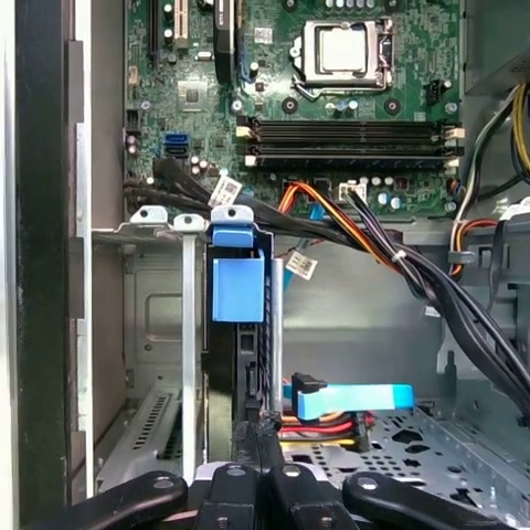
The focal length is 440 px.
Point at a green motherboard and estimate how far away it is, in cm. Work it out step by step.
Location: (176, 94)
Edge pixels: (126, 108), (457, 108)
Span in the image = 457 - 126 = 331 px
Physical span ≈ 24.2 cm
Depth = focal length * physical span / span in the image = 440 * 24.2 / 331 = 32.2 cm
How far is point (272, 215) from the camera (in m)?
0.254
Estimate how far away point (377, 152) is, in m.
0.311
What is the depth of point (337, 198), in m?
0.301
